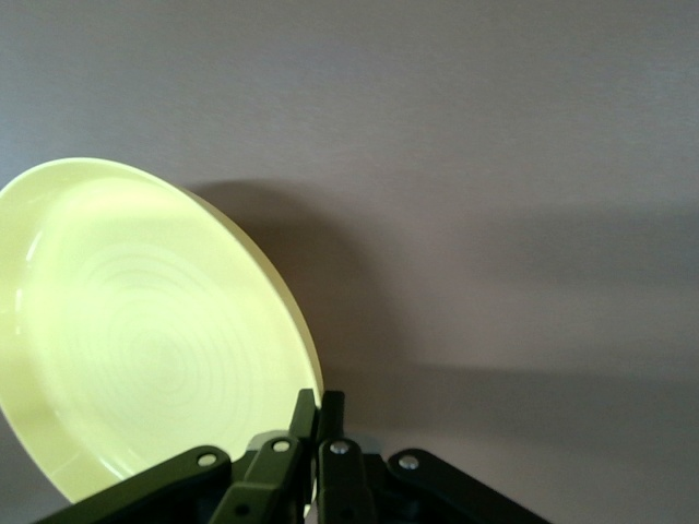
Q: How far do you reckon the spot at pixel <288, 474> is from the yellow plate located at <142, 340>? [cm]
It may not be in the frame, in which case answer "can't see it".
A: 12.8 centimetres
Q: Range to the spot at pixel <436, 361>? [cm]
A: 19.7 centimetres
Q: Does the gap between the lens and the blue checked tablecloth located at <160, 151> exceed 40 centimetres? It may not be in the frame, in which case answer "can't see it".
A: can't see it
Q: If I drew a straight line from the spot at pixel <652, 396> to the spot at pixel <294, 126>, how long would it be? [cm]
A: 19.5 centimetres
